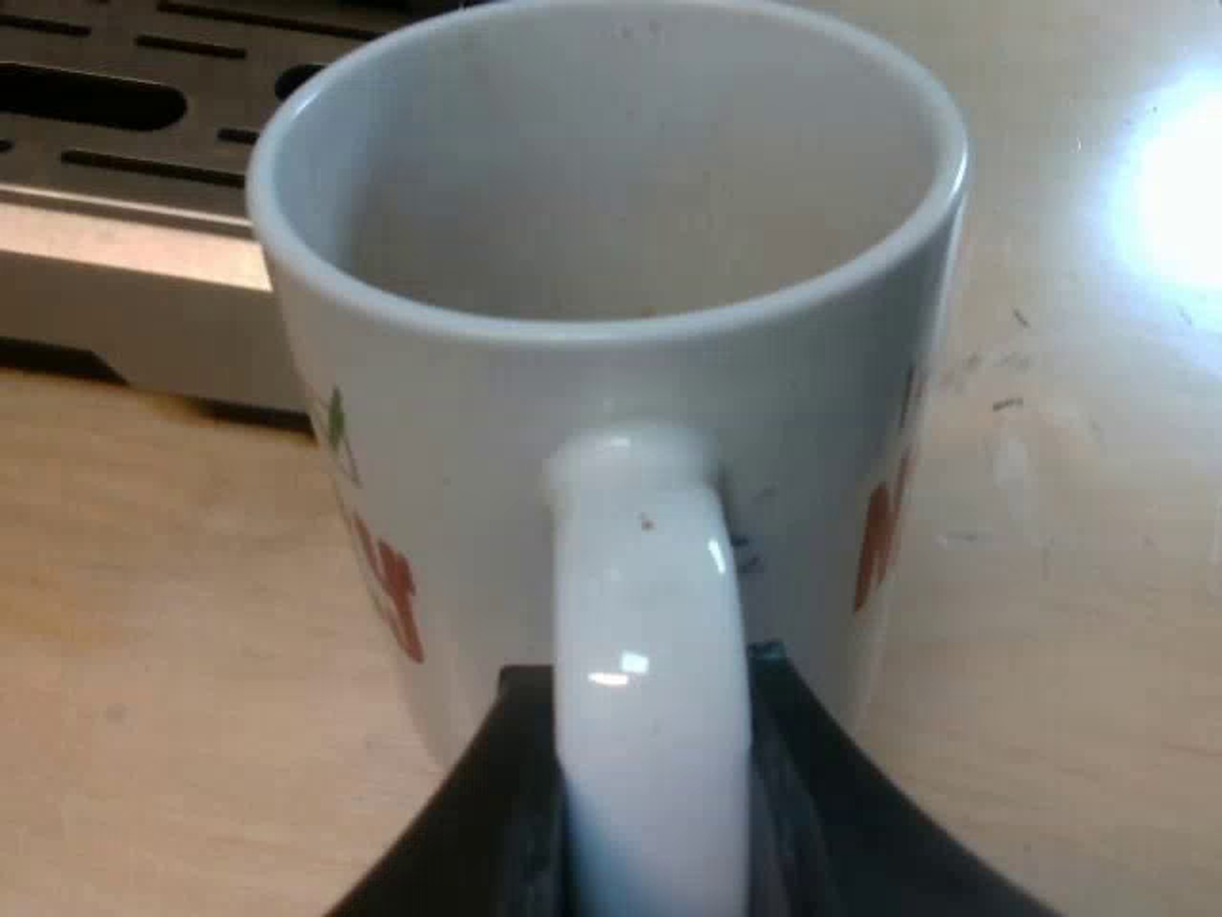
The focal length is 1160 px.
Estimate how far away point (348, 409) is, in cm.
12.9
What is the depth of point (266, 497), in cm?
30.0
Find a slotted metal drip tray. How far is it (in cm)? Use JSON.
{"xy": [115, 115], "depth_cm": 30.3}
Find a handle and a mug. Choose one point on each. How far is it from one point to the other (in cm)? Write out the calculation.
Handle: at (640, 650), depth ~ 9.5 cm
Mug: at (611, 287), depth ~ 18.9 cm
Offset in the image plane ~ 4.5 cm
Depth offset = 18.9 - 9.5 = 9.4 cm
Total distance = sqrt(offset in the image plane**2 + depth offset**2) = sqrt(4.5**2 + 9.4**2) = 10.4 cm
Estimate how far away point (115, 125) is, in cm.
30.2
